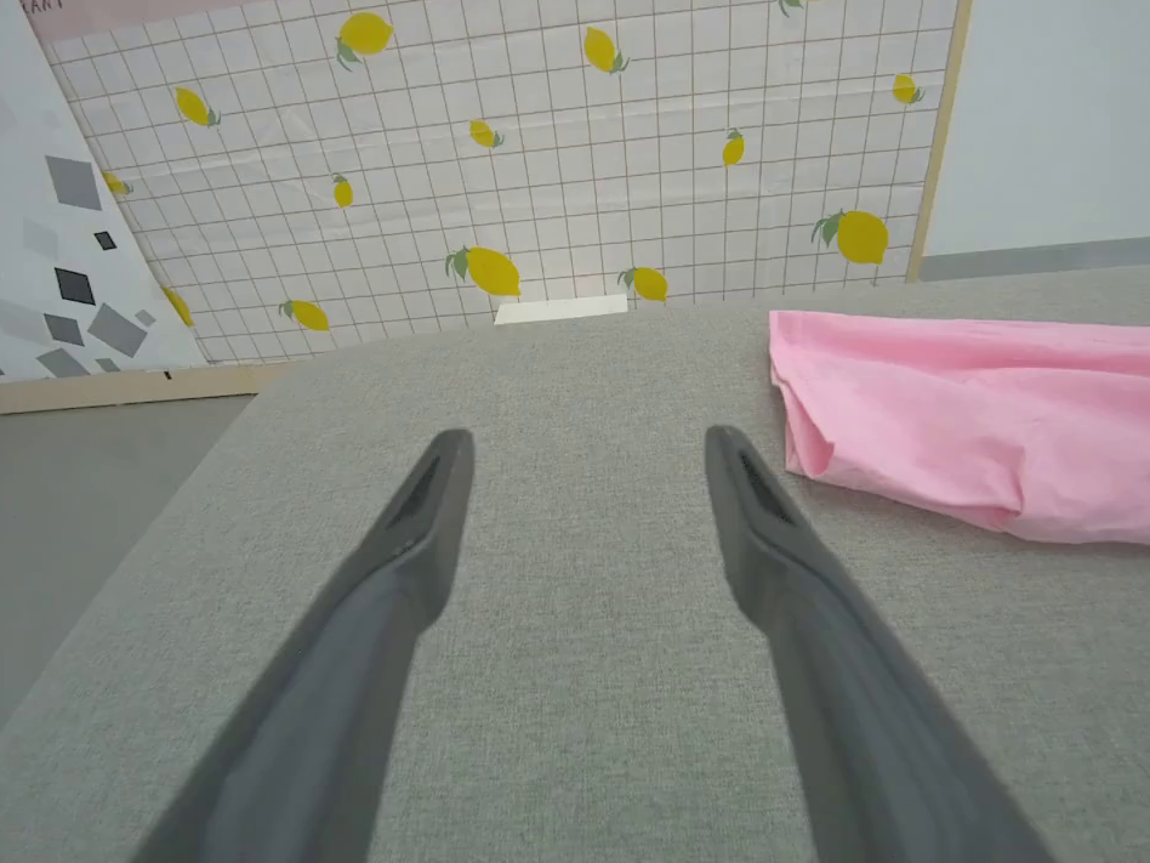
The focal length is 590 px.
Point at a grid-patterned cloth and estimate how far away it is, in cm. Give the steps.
Pixel: (601, 193)
Opposite edges: (118, 197), (942, 95)
Size in the image = √((942 - 118)² + (197 - 95)²) = 830 px
Real size ≈ 123.8 cm
Depth = focal length · real size / size in the image = 590 · 123.8 / 830 = 88.0 cm
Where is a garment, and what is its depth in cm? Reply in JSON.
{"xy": [1054, 430], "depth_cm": 24.2}
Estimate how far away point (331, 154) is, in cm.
87.0
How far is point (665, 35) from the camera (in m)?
0.77
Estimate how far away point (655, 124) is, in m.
0.83
